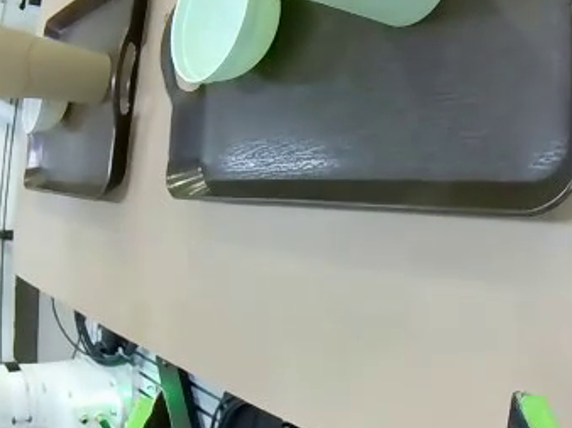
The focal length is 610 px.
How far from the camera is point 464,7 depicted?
33.2 cm

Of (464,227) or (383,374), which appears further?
(383,374)

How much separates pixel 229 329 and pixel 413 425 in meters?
0.202

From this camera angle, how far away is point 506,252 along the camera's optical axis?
0.309m

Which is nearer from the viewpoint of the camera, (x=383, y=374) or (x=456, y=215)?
(x=456, y=215)

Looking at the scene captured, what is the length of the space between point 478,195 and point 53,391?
0.846 metres

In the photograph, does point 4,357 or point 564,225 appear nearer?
point 564,225

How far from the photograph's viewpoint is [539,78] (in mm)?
293

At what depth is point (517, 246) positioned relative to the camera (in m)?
0.304

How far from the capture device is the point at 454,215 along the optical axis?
321 mm

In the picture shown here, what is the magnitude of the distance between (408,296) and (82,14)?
2.322 ft

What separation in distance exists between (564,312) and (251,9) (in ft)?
0.949

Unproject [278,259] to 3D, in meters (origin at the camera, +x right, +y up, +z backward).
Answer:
(-0.006, -0.034, -0.460)

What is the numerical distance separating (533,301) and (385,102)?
155mm

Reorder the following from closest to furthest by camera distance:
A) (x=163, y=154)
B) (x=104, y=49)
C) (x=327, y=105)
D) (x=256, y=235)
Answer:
1. (x=327, y=105)
2. (x=256, y=235)
3. (x=163, y=154)
4. (x=104, y=49)

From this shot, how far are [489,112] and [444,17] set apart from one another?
7.0cm

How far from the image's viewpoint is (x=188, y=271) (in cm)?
56.2

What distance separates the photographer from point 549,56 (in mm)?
289

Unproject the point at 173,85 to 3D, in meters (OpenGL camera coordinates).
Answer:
(-0.106, 0.120, -0.560)

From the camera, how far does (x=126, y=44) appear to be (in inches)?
26.28

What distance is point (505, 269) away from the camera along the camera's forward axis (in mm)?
309

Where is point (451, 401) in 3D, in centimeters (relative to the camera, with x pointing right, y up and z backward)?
(9.3, -10.7, -32.9)

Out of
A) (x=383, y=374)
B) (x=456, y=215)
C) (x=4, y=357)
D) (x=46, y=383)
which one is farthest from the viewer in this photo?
(x=4, y=357)
